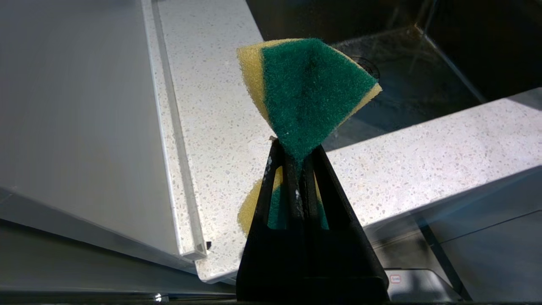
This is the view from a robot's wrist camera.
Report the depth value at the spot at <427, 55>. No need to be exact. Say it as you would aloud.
Seventy-three centimetres.
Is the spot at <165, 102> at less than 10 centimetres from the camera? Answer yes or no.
No.
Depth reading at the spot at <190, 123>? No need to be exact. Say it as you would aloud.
Thirty-eight centimetres.
